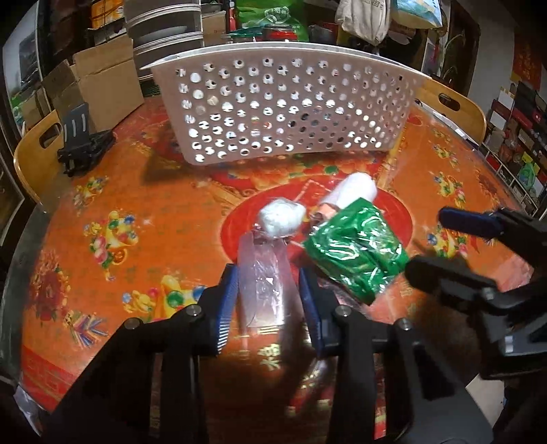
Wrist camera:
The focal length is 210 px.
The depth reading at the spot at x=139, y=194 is 20.0 centimetres.
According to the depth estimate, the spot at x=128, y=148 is 27.1 centimetres from the camera.
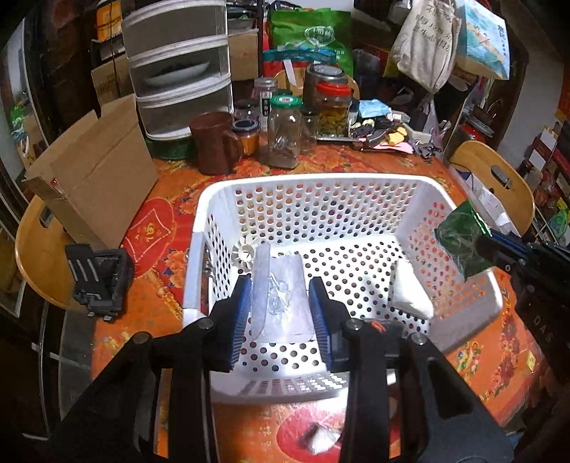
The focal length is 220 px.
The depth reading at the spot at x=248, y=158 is 47.0 centimetres.
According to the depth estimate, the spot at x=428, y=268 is 26.0 centimetres from the camera.
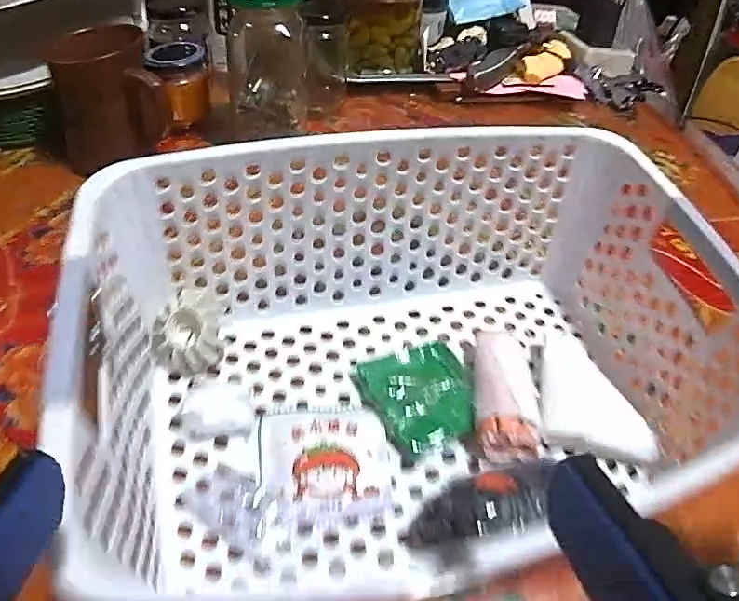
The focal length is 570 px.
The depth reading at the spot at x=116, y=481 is 19.6 centimetres.
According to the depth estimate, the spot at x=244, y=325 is 33.9 centimetres from the camera.
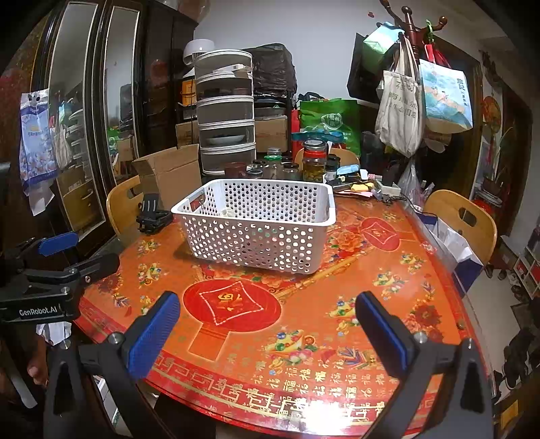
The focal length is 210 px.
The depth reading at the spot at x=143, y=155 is 97.2 centimetres.
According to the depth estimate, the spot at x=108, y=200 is 57.8 centimetres from the camera.
